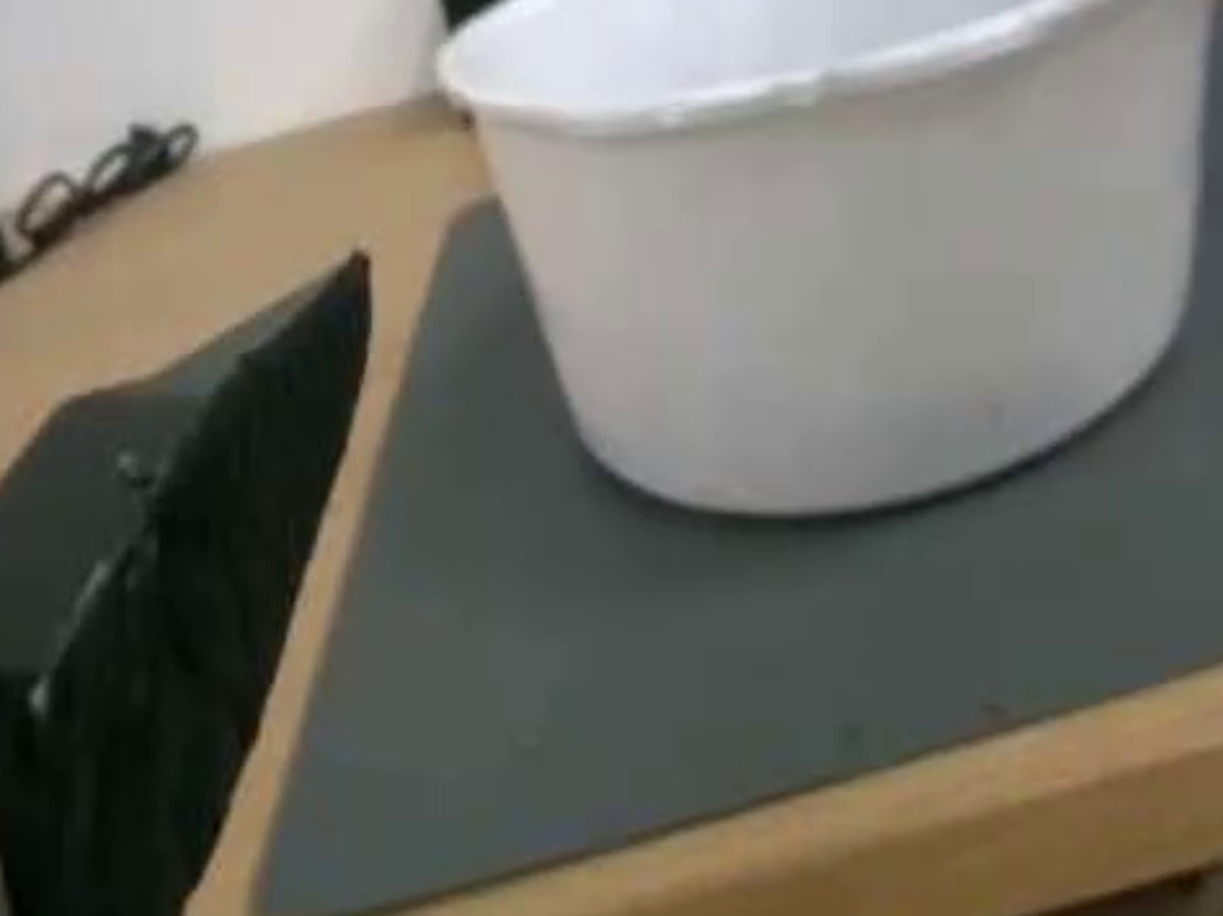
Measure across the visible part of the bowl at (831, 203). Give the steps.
Real size: about 17.8 cm
Endpoints: (532, 291), (1203, 94)
Apparent size = sqrt((1203 - 532)^2 + (291 - 94)^2) = 699 px
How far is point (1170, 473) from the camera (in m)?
0.30
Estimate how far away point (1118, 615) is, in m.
0.27
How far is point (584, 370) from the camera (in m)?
0.34
